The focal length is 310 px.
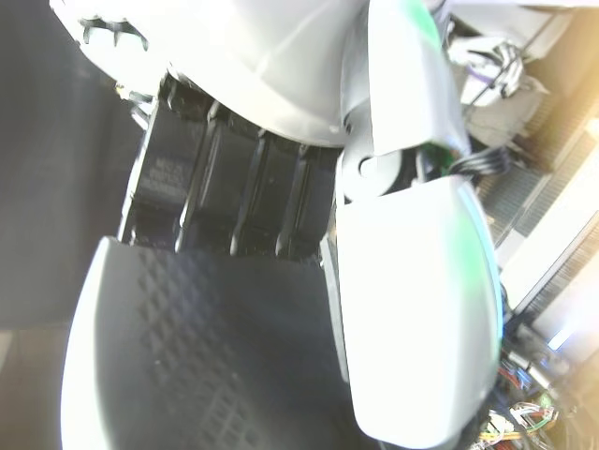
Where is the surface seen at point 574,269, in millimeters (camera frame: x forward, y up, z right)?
(409, -30, 360)

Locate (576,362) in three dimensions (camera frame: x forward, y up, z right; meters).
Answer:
(0.395, -0.152, 0.353)

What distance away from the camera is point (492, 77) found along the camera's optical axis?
85.1cm

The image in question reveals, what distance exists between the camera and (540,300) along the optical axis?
443 millimetres

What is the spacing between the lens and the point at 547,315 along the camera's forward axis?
1.422 feet

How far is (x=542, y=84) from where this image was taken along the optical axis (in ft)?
3.356

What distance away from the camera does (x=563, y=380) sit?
1.281 feet

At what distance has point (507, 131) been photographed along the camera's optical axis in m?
1.246

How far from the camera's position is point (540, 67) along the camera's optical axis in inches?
36.75

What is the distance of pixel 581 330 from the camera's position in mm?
397

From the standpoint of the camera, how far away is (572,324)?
1.332ft

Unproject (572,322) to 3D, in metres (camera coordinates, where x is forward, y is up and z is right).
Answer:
(0.406, -0.101, 0.356)
